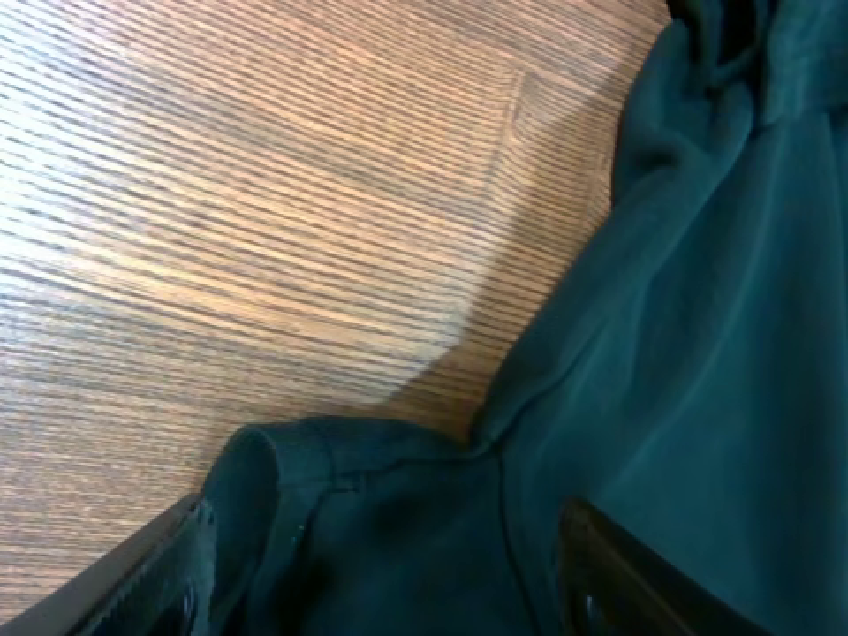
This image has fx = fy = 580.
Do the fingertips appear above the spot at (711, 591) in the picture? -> yes
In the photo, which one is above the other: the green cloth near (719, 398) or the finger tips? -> the green cloth near (719, 398)
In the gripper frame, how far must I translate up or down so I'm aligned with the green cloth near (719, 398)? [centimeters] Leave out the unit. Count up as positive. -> -4.5
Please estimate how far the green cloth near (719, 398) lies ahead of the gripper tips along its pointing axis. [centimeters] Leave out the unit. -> 10.3
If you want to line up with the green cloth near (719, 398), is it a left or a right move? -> right
